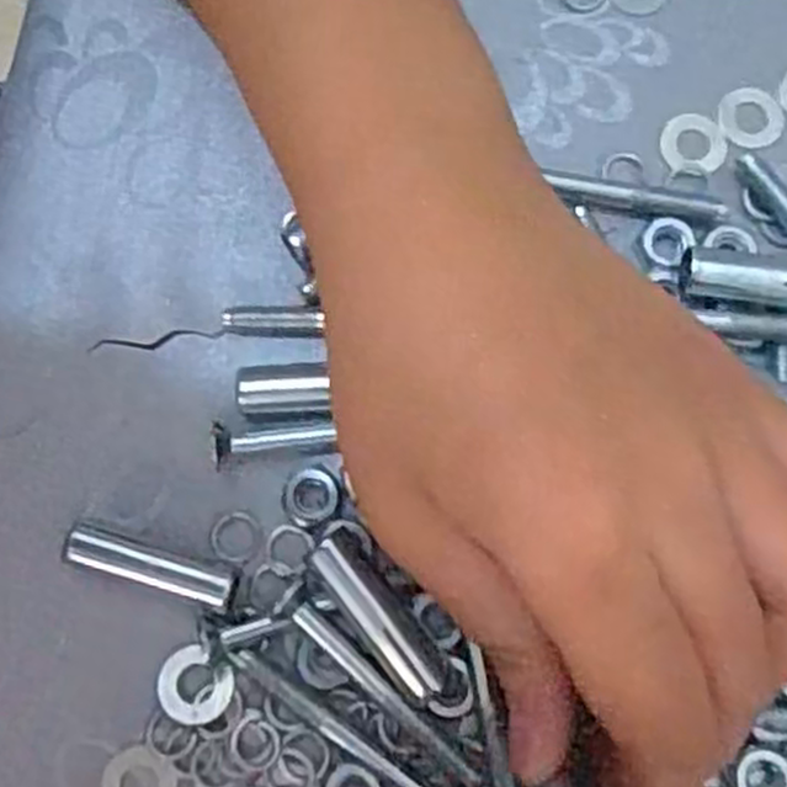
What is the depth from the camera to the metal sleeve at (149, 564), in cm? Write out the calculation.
Opposite edges: (65, 538), (234, 595)
True span across the line of sight ≈ 4.0 cm
Span in pixels = √((234 − 65)² + (595 − 538)²) = 178 px
Focal length ≈ 970 px
Depth = focal length × true span / span in pixels = 970 × 4.0 / 178 = 21.8 cm
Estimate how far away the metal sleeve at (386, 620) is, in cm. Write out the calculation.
Opposite edges: (318, 542), (439, 698)
True span across the line of sight ≈ 4.3 cm
Span in pixels = √((439 − 318)² + (698 − 542)²) = 197 px
Depth = focal length × true span / span in pixels = 970 × 4.3 / 197 = 21.2 cm
